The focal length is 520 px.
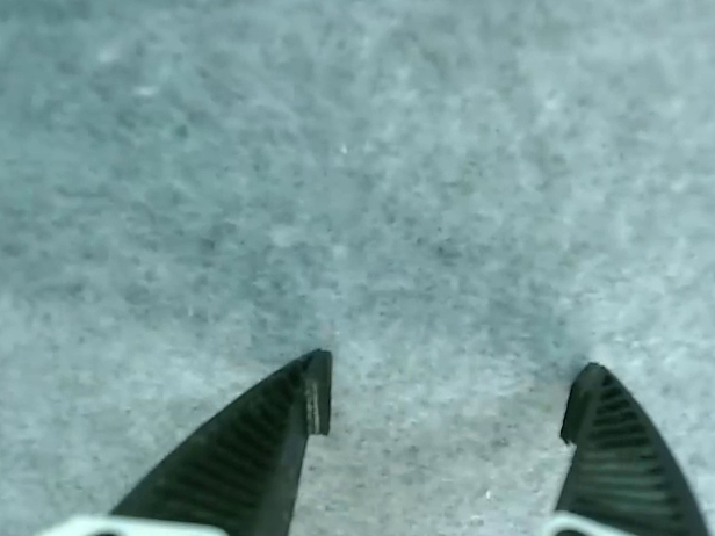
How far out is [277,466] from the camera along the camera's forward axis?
0.289 ft

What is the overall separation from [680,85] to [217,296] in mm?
98

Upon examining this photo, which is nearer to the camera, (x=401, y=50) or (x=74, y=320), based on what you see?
(x=401, y=50)

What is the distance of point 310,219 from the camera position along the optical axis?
4.13 inches

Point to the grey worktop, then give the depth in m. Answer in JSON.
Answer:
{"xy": [331, 165], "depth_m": 0.100}

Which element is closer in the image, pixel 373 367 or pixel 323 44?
pixel 323 44

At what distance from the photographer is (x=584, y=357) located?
0.379 ft

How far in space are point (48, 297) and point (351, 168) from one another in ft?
0.23

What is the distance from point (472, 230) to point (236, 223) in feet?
0.16

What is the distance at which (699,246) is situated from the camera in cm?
10.4

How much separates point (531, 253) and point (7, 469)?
14.0 cm

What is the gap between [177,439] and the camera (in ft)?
0.42

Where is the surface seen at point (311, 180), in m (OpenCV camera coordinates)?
(-0.009, -0.017, 0.102)

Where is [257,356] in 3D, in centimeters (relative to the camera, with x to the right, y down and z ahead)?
(-2.3, 2.0, 11.9)

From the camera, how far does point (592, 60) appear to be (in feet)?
0.30

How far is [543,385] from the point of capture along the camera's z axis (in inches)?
4.68

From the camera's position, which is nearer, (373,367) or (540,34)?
(540,34)

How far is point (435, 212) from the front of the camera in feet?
0.34
